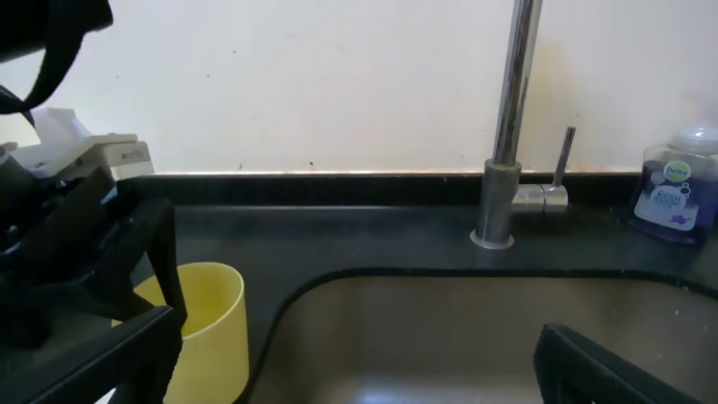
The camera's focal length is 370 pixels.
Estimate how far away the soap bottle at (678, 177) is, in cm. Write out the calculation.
True span ≈ 12.7 cm
Endpoints: (669, 241), (686, 132)
Span in the image = √((686 - 669)² + (241 - 132)²) = 110 px
Depth = focal length · true span / span in the image = 370 · 12.7 / 110 = 42.7 cm
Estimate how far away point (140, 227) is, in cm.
19.1
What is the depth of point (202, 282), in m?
0.277
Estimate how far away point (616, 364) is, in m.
0.072
